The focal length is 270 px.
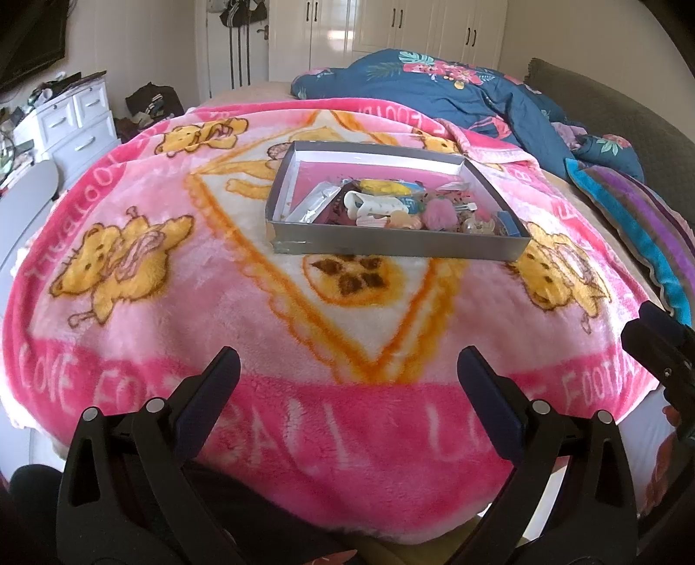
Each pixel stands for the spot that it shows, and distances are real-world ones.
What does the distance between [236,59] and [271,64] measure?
32.42 inches

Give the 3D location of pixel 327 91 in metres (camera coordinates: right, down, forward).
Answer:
(-0.061, -0.569, 0.676)

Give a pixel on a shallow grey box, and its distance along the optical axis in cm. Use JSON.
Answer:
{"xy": [391, 250], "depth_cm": 26.6}

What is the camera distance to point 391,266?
0.847ft

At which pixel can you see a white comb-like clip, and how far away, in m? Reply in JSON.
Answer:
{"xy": [373, 204], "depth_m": 0.270}

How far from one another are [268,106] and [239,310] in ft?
2.069

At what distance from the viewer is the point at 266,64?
2265 millimetres

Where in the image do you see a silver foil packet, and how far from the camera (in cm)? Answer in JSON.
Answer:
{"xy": [315, 202], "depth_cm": 27.2}

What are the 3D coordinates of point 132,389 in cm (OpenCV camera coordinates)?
(-16.4, 8.6, 14.1)

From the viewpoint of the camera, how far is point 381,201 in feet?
0.902

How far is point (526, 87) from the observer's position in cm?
87.4

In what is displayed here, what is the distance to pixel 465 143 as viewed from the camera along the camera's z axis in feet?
1.655

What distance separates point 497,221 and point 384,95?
0.481m

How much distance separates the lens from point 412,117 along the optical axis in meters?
0.539

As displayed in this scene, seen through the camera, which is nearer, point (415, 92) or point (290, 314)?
point (290, 314)

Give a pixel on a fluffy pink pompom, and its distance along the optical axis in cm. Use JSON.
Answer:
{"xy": [438, 213], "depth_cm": 27.7}

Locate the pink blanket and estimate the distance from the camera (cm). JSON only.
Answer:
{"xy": [182, 278], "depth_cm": 21.8}

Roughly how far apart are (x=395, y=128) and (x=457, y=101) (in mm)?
221

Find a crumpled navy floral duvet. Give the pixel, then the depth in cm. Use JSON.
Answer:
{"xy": [456, 91], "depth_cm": 53.4}

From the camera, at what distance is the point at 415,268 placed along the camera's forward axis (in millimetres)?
259

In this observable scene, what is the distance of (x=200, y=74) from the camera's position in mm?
2178

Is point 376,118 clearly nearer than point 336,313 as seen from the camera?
No
